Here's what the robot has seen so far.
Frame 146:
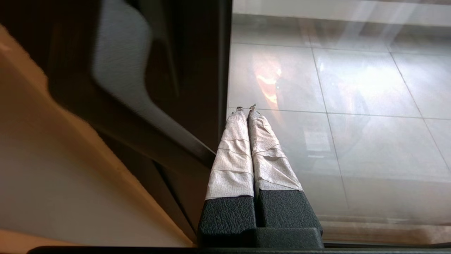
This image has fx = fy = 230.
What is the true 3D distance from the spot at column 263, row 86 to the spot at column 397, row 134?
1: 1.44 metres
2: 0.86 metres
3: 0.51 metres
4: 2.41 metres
2: 0.86 metres
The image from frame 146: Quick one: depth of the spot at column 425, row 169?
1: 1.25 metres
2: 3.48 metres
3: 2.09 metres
1: 1.25 metres
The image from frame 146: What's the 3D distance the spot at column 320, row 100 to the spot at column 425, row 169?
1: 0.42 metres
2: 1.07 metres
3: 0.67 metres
3: 0.67 metres
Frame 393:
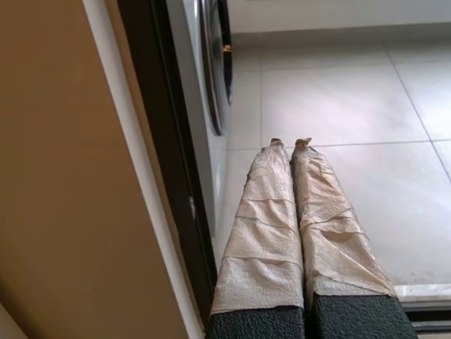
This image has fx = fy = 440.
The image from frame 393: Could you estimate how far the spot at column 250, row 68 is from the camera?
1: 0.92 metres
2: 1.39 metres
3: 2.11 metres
3: 2.11 metres
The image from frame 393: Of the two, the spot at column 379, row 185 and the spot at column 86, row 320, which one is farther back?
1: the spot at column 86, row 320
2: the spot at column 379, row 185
2: the spot at column 379, row 185
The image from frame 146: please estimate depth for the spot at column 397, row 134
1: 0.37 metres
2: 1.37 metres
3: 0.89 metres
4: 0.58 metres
2: 1.37 metres
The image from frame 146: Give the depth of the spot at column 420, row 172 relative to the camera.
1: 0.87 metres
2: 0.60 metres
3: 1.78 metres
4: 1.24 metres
4: 1.24 metres
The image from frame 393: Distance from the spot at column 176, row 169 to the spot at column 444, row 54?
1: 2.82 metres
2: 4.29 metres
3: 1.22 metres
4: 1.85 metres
4: 1.85 metres
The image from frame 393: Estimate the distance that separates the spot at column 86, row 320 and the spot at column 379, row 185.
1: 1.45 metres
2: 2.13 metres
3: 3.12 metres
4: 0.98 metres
4: 0.98 metres
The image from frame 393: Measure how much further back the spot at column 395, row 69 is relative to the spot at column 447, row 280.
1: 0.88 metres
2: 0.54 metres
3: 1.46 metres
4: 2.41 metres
1: 0.88 metres
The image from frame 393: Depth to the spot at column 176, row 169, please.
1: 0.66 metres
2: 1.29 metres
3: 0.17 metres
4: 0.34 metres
1: 0.66 metres
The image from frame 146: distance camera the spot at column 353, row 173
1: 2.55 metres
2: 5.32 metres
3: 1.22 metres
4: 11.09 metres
3: 1.22 metres
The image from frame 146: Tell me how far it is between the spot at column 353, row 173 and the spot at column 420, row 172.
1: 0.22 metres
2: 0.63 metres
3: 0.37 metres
3: 0.37 metres
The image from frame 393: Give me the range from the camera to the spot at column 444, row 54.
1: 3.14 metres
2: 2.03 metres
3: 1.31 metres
2: 2.03 metres
